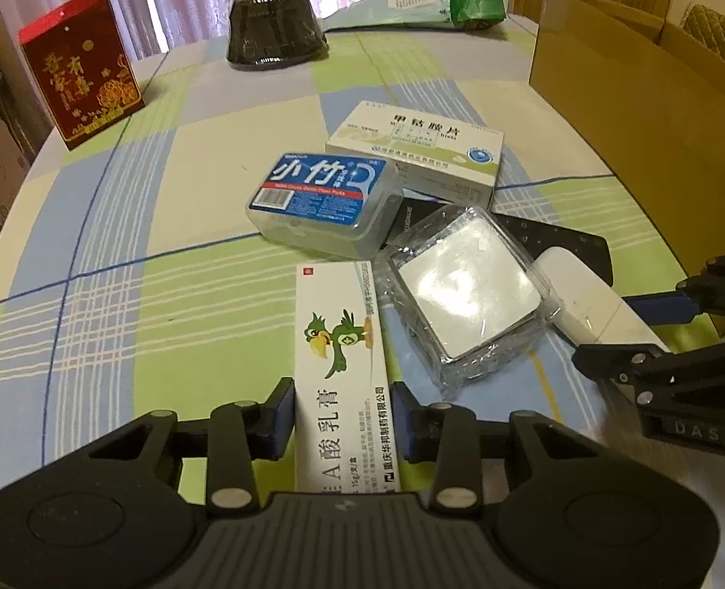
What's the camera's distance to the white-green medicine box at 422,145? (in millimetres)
252 mm
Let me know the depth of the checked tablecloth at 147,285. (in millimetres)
221 mm
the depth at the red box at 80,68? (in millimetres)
264 mm
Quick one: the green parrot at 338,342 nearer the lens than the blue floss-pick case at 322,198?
Yes
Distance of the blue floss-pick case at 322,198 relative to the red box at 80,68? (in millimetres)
329 mm
